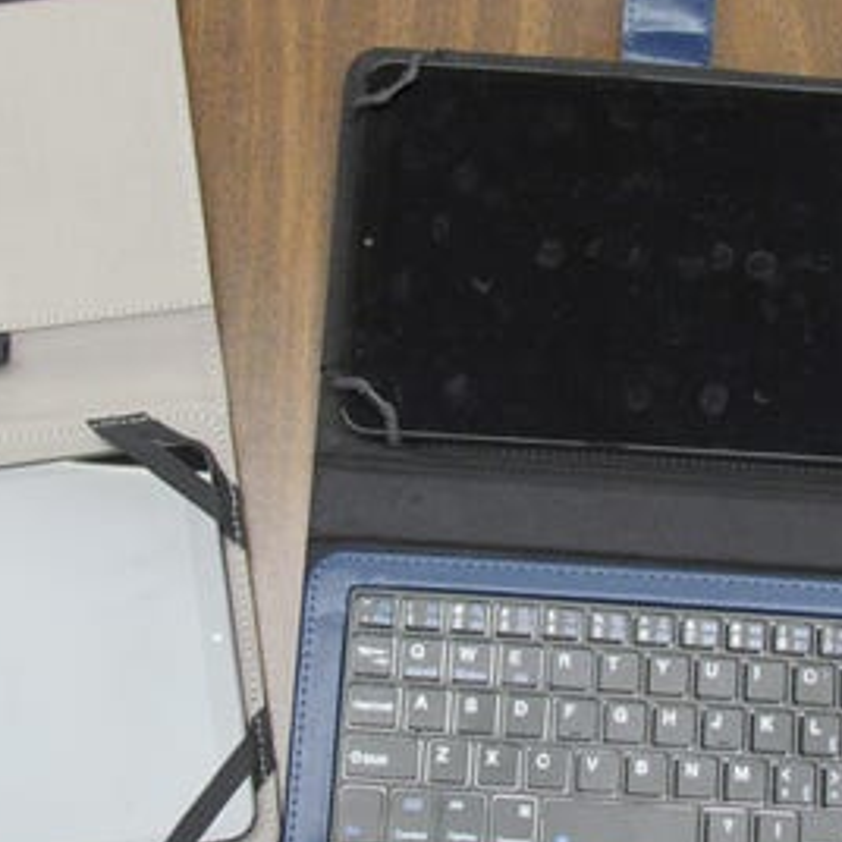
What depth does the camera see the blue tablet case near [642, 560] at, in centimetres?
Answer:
67.4
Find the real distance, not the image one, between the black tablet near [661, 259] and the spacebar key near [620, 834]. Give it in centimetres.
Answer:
18.6
